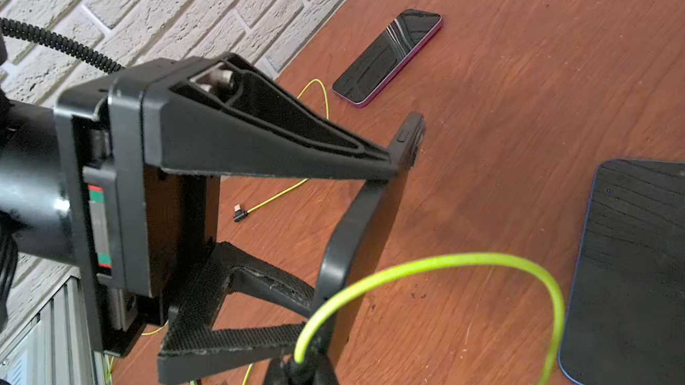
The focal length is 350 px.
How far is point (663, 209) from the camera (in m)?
0.22
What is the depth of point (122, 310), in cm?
12.6
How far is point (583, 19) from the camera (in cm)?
32.5
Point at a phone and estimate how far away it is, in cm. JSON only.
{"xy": [415, 26], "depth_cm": 43.5}
